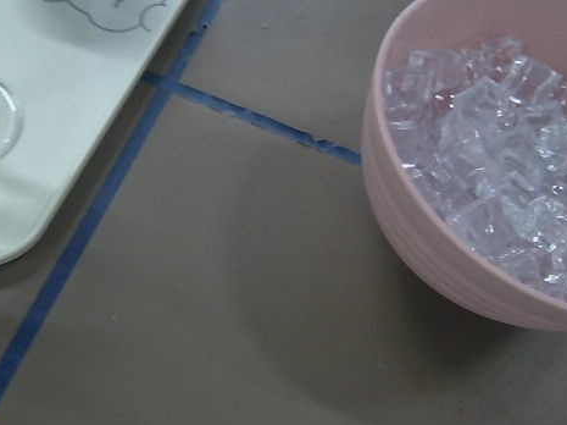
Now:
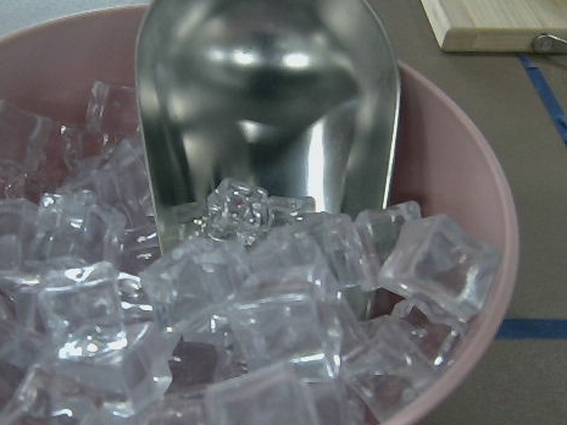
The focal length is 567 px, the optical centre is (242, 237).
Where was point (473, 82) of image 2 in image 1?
out of view
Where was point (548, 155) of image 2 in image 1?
out of view
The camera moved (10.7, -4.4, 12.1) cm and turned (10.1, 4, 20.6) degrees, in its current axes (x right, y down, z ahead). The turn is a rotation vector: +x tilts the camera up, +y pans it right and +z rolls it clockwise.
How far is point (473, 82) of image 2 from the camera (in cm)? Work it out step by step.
Same point in image 1: out of view, so can't triangulate
Depth by eye ≈ 36.9 cm
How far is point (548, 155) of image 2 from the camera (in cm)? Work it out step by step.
Same point in image 1: out of view, so can't triangulate
Depth by eye ≈ 32.8 cm
